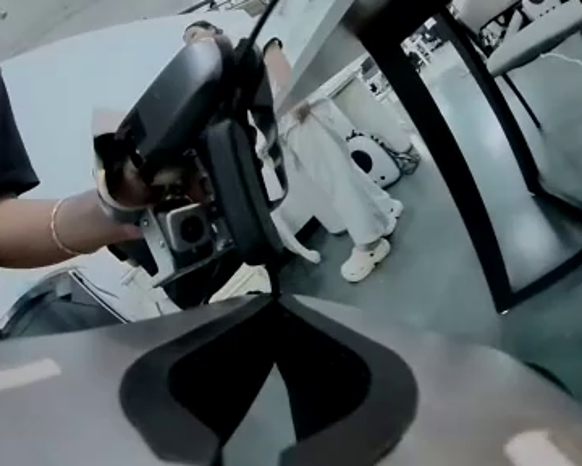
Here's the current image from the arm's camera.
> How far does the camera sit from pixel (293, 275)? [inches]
67.2
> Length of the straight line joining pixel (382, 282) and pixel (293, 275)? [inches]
29.3
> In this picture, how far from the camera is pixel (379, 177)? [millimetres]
1508
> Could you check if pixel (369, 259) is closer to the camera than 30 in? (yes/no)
No.
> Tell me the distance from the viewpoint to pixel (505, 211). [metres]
0.739
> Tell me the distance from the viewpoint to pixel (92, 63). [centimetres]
132.3
